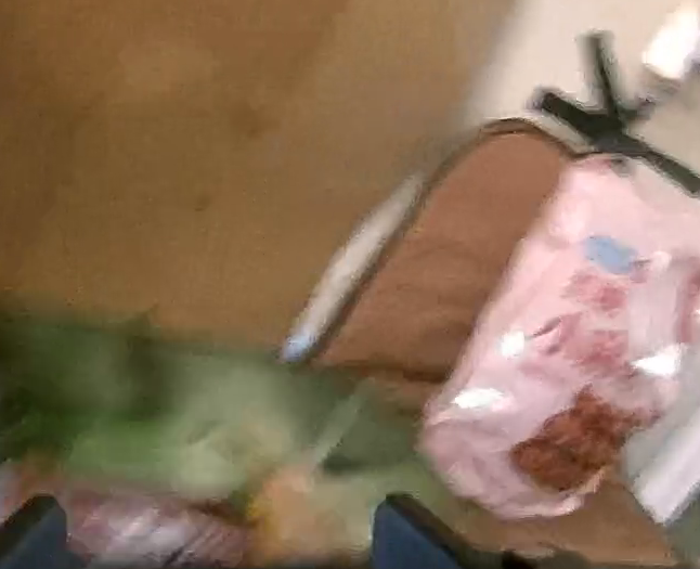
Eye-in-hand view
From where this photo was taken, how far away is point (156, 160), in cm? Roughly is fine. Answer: 39 cm.
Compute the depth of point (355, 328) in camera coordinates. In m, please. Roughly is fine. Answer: 0.51 m from the camera.
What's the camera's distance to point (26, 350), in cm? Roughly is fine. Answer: 28 cm or so.
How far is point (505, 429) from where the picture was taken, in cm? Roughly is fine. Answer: 49 cm.
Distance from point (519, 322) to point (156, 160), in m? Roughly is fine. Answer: Best guess: 0.23 m.
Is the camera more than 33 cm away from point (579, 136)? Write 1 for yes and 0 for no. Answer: 1
